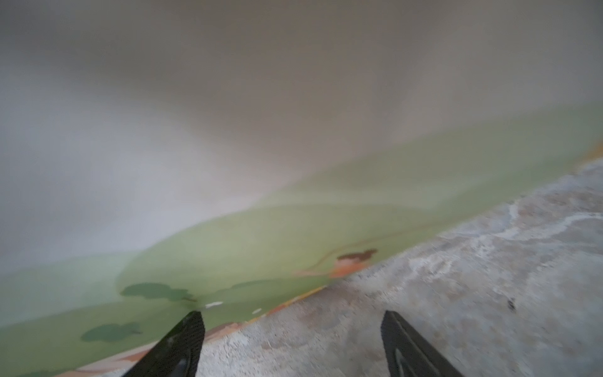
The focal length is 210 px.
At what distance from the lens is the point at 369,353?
0.167m

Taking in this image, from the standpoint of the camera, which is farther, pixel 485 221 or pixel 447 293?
pixel 485 221

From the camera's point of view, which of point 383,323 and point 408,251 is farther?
point 408,251

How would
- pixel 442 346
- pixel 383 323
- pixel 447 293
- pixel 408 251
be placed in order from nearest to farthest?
pixel 383 323
pixel 442 346
pixel 447 293
pixel 408 251

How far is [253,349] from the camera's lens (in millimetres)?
189

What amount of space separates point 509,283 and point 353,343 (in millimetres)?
137

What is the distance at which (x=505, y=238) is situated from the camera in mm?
197

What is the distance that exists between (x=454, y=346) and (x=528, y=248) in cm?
11.4

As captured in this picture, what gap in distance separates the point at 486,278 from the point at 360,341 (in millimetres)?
119

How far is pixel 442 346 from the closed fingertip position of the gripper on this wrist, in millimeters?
142

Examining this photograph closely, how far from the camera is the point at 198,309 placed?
0.418ft

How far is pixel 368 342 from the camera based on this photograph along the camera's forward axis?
172mm

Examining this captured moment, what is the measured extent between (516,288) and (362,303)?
0.122 meters

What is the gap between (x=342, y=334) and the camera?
18.0cm

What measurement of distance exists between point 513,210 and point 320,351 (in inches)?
9.09

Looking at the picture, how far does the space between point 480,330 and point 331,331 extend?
0.366ft

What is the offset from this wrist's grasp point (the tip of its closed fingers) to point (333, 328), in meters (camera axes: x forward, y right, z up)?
(0.090, 0.039, -0.052)

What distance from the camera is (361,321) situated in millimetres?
182

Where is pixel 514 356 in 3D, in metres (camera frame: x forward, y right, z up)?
(0.146, 0.156, -0.099)

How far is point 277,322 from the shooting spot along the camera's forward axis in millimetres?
199

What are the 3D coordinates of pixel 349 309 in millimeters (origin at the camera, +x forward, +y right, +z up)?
(191, 53, -89)

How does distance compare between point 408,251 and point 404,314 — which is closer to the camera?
point 404,314

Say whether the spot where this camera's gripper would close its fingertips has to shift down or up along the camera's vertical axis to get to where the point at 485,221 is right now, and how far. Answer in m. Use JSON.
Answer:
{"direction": "up", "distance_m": 0.034}

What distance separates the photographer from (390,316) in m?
0.086

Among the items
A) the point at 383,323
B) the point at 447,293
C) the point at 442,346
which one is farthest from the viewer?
the point at 447,293

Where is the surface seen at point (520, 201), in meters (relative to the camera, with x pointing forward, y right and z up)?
(0.216, 0.236, 0.002)
